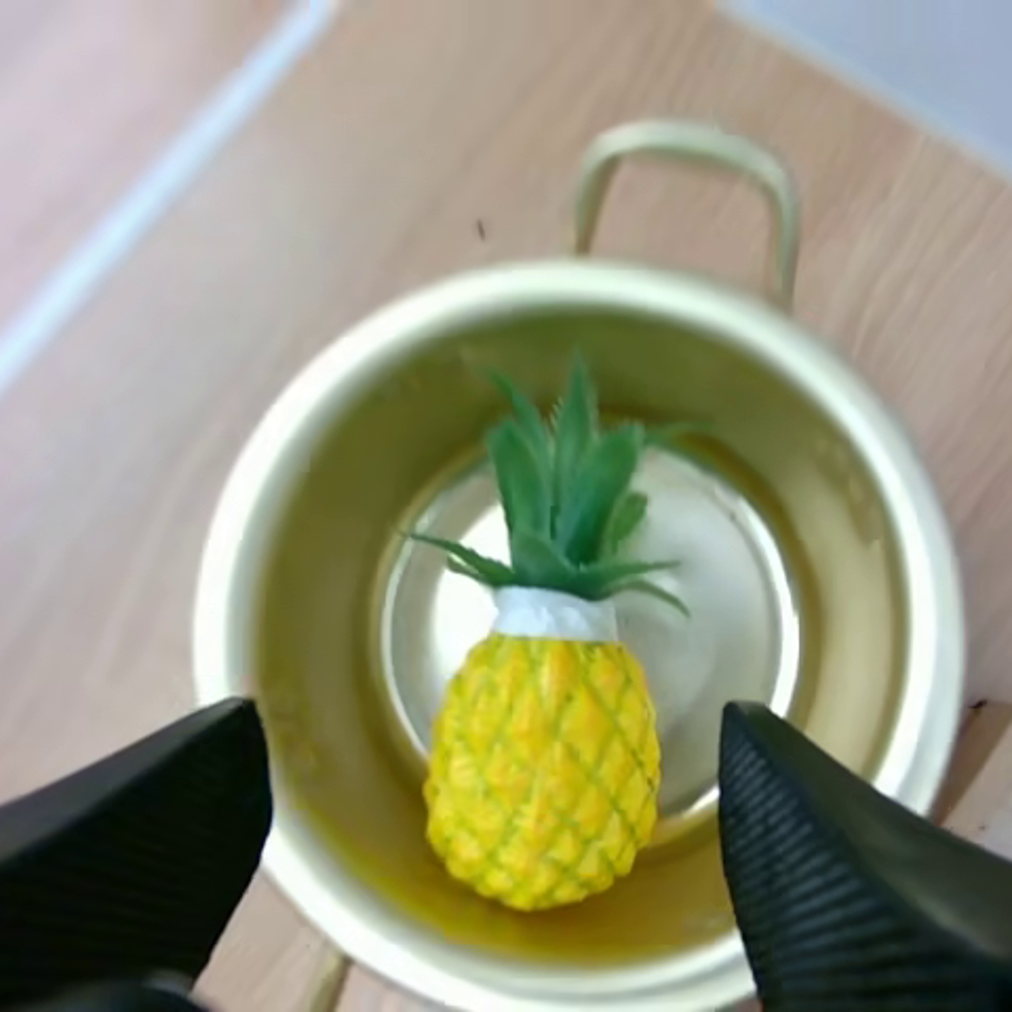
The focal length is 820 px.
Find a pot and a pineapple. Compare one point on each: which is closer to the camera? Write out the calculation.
Pot: at (798, 511), depth: about 21.9 cm
Pineapple: at (545, 749), depth: about 18.2 cm
Depths: 18.2 < 21.9
Closer: pineapple
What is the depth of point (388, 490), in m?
0.223
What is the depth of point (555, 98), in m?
0.282
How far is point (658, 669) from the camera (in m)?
0.237
